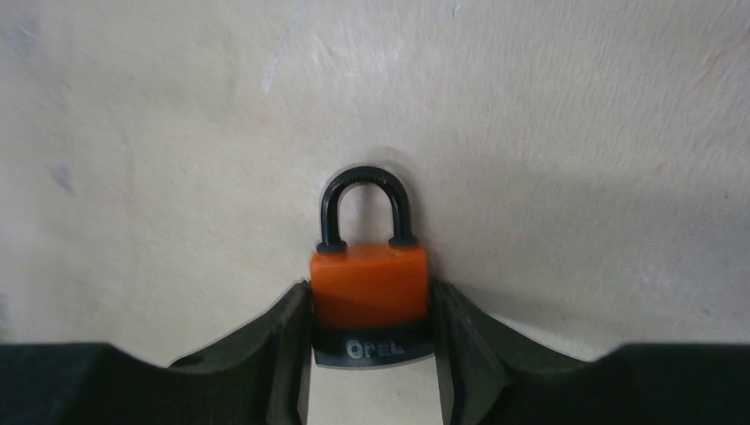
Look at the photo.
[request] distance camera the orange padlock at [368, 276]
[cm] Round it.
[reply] 14 centimeters
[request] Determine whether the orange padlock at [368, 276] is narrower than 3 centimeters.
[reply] no
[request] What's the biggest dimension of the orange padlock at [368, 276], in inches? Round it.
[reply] 3 inches
